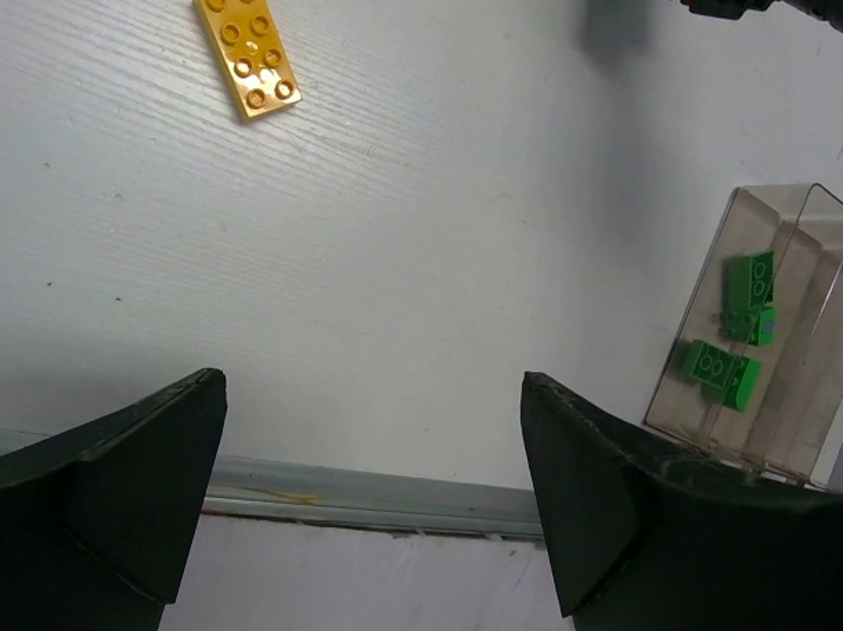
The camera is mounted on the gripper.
> Turn this photo 90° to the right: does the green brick at pixel [749, 278] end up above or below the yellow brick at pixel [236, 13]?
below
> Were both items moved onto the same ray from the camera without changing their distances, which would be the occluded one, the green lego at pixel [709, 364] or the yellow brick at pixel [236, 13]?
the green lego
> If a second camera were placed far out along the first camera's view direction, facing back at it, which object would it see as more distant, the green lego at pixel [709, 364] or the yellow brick at pixel [236, 13]?
the yellow brick
> If the gripper visits the green lego at pixel [709, 364] and then comes home, is the outward part of the trip rightward as seen from the wrist camera?
yes
> Which is safer from a crop that removes the top part of the photo, the green lego at pixel [709, 364] or the yellow brick at pixel [236, 13]?
the green lego
> If you're looking at the green lego at pixel [709, 364] in the image and want to look at the yellow brick at pixel [236, 13] next, which way do you shift your gaze, left or right?
left
